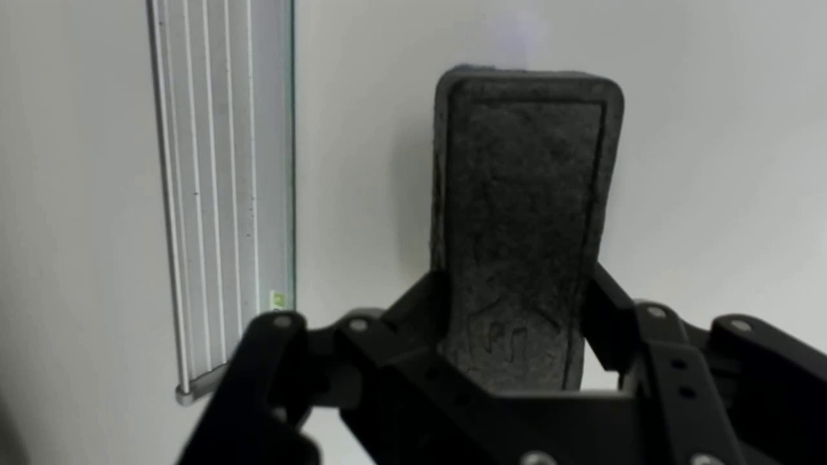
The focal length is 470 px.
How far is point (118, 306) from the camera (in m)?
0.47
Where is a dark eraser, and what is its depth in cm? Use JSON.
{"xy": [526, 123], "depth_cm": 13.3}
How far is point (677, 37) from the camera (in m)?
0.21
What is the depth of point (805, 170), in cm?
19.9
